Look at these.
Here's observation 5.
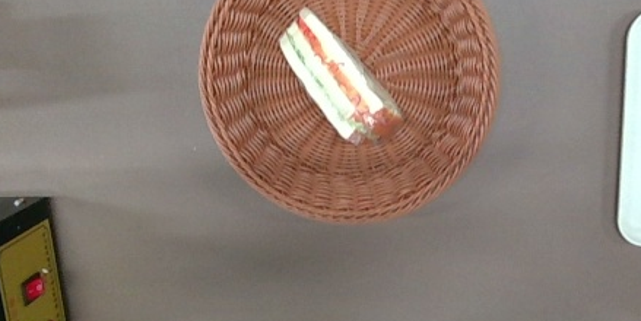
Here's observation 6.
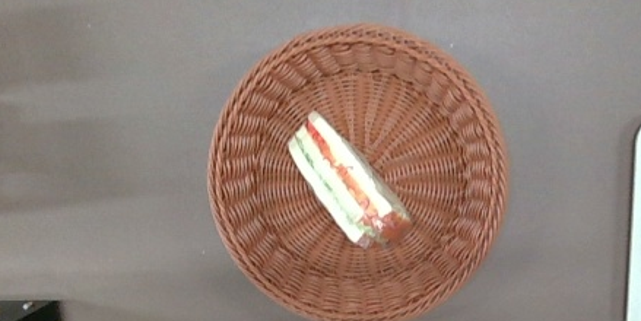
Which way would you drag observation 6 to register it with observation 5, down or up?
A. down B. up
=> B.
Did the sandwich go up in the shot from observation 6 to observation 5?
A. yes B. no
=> A.
